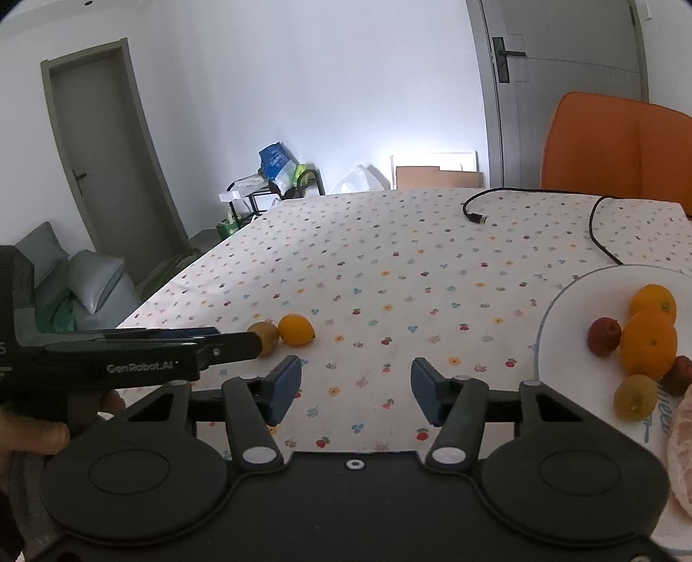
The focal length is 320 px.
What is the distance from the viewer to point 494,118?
1.281 m

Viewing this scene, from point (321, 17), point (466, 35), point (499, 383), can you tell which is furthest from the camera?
point (321, 17)

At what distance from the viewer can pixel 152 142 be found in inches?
79.75

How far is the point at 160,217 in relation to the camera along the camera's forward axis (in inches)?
89.25

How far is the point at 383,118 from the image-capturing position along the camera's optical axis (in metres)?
1.522

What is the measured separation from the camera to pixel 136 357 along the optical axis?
0.412 ft

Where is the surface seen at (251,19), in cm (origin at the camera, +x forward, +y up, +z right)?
(136.8, 161.0, -62.8)

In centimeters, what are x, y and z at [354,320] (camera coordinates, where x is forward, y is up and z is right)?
(25.4, -2.7, -0.1)

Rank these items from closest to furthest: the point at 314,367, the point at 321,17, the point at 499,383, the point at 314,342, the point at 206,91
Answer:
the point at 499,383
the point at 314,367
the point at 314,342
the point at 321,17
the point at 206,91

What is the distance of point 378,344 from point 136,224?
261.7cm

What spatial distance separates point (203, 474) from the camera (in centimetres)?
4.7

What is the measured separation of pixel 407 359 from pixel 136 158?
2713mm

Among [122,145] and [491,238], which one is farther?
[122,145]

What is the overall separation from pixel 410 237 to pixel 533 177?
1.380 metres

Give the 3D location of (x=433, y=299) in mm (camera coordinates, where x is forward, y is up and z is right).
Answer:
(254, -10, 62)

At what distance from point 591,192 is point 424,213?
0.359 metres

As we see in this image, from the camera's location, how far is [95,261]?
1295 millimetres

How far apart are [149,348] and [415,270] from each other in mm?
229

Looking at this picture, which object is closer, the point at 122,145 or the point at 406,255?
the point at 406,255

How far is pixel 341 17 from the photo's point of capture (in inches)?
48.91

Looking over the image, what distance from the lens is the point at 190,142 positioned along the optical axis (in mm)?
2085

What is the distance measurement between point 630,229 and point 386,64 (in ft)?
4.927
